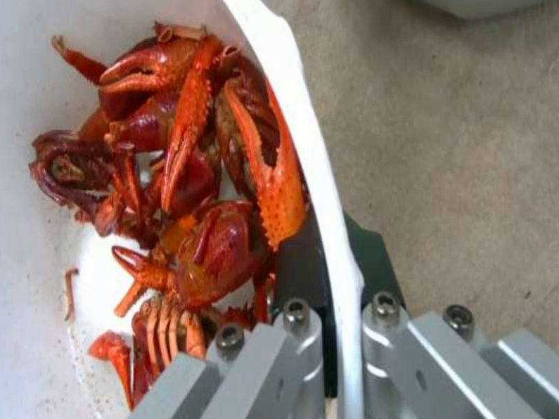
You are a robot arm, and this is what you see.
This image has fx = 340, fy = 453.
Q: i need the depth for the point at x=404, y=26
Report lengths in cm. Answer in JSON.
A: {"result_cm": 66.3}
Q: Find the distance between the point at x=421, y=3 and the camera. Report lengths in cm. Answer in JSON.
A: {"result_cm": 64.8}
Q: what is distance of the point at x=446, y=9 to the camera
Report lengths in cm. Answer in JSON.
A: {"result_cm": 58.9}
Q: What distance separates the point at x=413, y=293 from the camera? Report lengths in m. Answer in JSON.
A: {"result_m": 0.679}
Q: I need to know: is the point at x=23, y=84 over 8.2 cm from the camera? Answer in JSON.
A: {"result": true}
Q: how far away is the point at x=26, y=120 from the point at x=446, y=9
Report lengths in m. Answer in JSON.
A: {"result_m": 0.631}
